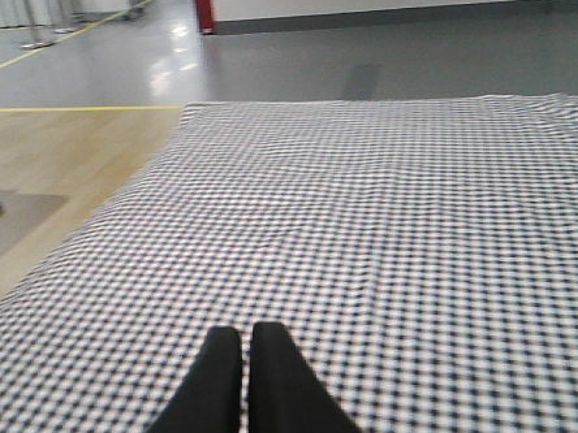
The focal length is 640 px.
The real-world distance between the bed at (431,223) and pixel (385,276) is approximately 0.18 metres.
As for the bed at (431,223) and pixel (359,325), the farther away is the bed at (431,223).
When pixel (167,297) and pixel (417,151) are compared by distance to the camera, the closer is pixel (167,297).
The distance from the camera to pixel (262,181) minus the distance to pixel (385,276) comes out to 0.20 metres.
The distance between the lens and pixel (374,281) is 0.94 metres.
In camera coordinates, pixel (340,337) has a depth of 0.83 metres.
